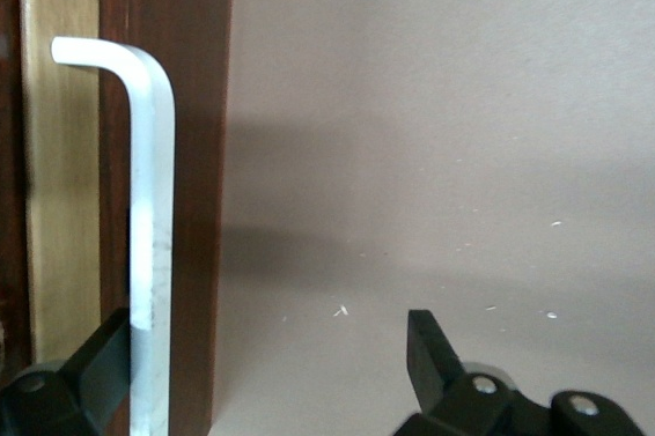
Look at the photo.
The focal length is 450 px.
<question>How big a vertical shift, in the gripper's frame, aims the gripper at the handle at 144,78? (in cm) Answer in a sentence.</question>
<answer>I'd say 8.9 centimeters up.</answer>
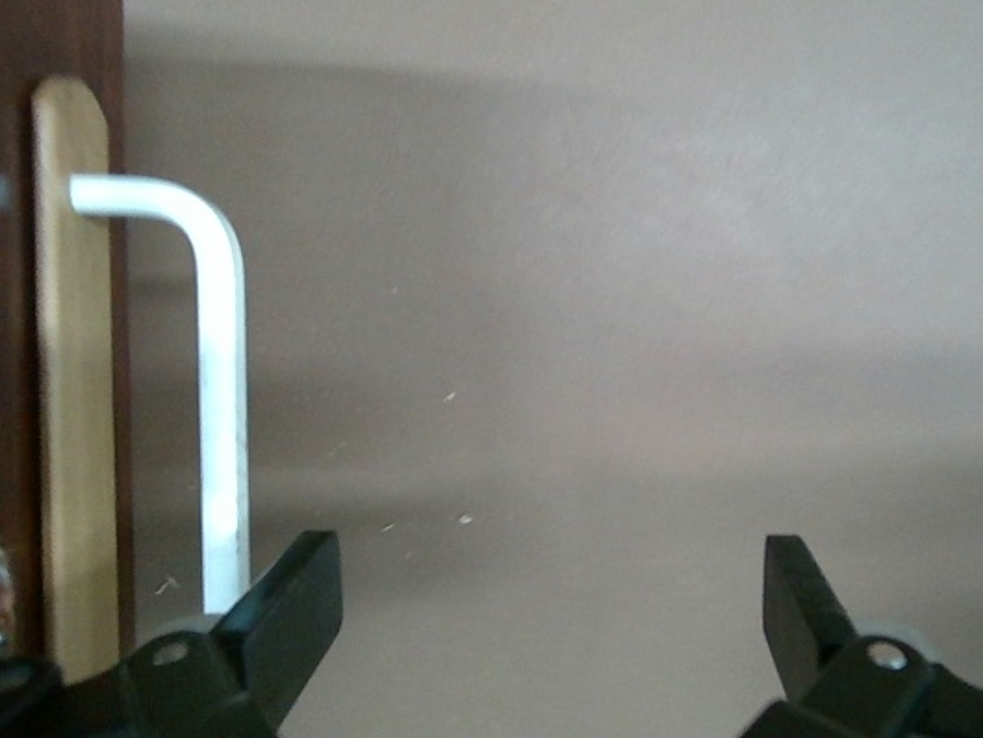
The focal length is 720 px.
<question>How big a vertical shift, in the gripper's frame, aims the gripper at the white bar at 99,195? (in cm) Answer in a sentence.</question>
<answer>I'd say 8.5 centimeters up.</answer>
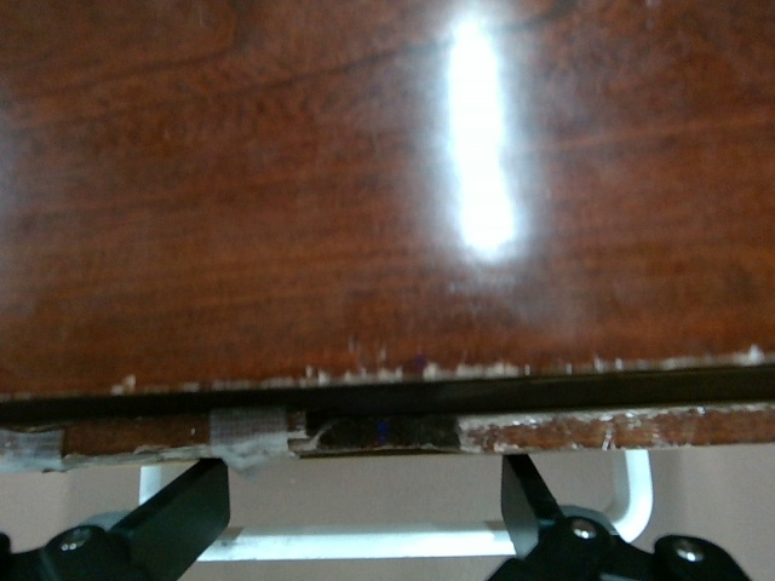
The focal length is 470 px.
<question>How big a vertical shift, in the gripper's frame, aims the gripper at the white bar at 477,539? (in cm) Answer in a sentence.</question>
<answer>I'd say 5.2 centimeters down.</answer>
